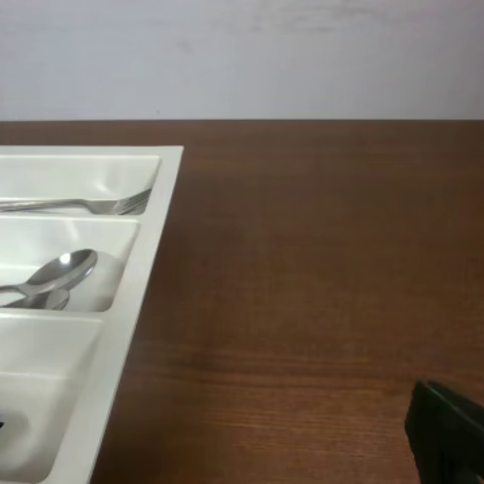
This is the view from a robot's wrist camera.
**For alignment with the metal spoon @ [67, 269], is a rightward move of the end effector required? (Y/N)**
N

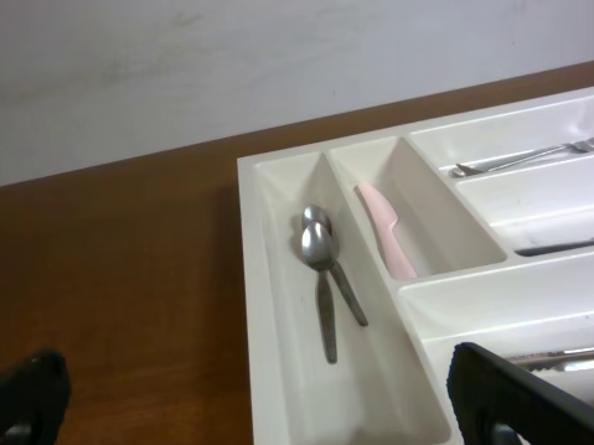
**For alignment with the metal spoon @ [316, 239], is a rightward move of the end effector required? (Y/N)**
Y

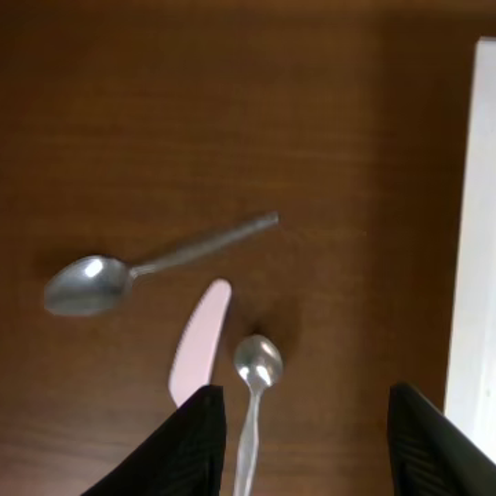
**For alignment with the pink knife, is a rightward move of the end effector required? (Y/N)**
N

